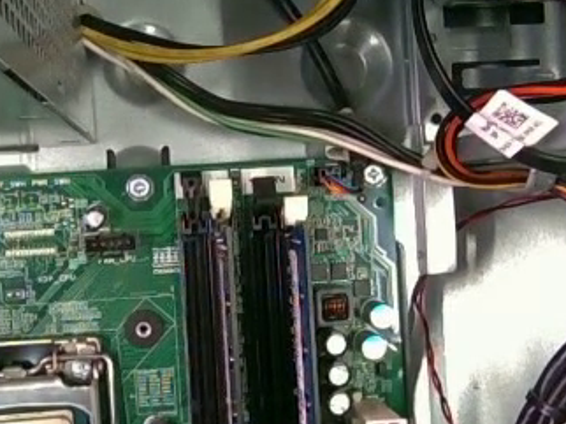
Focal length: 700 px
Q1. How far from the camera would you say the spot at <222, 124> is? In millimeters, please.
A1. Approximately 207 millimeters.

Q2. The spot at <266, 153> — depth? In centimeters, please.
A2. Approximately 22.4 centimeters.

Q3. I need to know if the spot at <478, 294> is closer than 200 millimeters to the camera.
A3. Nope.

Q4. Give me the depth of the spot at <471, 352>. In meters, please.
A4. Approximately 0.246 meters.

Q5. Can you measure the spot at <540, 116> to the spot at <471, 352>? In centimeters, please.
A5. Approximately 12.2 centimeters.

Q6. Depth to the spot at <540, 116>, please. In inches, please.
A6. Approximately 5.7 inches.

